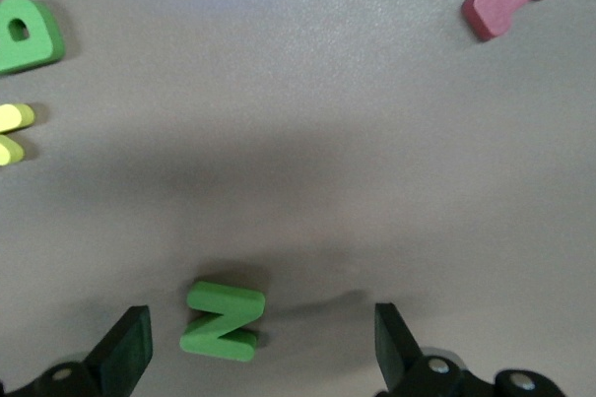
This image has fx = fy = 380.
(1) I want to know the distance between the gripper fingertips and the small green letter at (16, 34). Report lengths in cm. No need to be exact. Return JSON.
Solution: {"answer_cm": 14}
